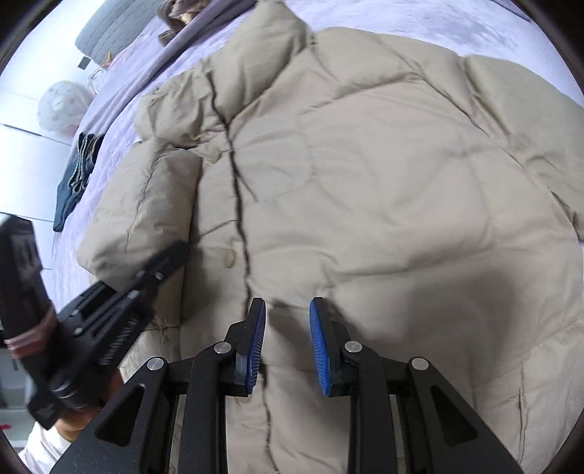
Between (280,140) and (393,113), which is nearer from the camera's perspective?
(393,113)

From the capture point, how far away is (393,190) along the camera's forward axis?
4.71 inches

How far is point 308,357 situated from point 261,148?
0.160 meters

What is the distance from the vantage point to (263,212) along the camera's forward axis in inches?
6.12

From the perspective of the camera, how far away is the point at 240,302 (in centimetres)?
14.2

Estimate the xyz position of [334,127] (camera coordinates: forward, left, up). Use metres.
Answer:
(0.147, -0.036, 0.089)

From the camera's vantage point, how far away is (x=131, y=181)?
16.3 cm

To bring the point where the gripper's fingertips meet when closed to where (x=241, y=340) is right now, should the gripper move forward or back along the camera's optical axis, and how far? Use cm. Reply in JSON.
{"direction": "back", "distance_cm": 4.6}

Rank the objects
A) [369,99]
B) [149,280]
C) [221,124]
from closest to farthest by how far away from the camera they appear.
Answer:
[149,280]
[369,99]
[221,124]

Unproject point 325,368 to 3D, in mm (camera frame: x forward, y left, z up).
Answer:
(72, -14, -45)

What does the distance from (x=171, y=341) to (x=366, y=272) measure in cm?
15.8

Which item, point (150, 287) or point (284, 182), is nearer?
point (150, 287)

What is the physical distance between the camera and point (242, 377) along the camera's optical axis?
0.215 feet

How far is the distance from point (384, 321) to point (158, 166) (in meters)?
0.211

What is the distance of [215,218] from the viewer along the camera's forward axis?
0.567ft

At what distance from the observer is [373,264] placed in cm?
11.5

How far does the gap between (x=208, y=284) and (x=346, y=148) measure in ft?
0.464

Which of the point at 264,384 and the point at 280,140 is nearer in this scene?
the point at 264,384

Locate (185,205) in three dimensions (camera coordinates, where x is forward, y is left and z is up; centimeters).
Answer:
(17.8, 8.9, 3.6)

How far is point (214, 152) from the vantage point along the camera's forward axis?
19.0 cm

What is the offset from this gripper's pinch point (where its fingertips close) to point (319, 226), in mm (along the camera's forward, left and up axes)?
(7, -19, 49)

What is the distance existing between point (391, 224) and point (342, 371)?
83 mm

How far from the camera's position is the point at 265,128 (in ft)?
0.566

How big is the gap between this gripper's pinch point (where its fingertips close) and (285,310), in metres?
0.007

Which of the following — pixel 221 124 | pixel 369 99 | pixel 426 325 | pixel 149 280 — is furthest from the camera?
pixel 221 124

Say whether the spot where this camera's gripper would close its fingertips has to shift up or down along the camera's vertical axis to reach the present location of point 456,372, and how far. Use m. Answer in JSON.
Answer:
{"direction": "down", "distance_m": 0.033}

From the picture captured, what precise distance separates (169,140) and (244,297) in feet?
0.636
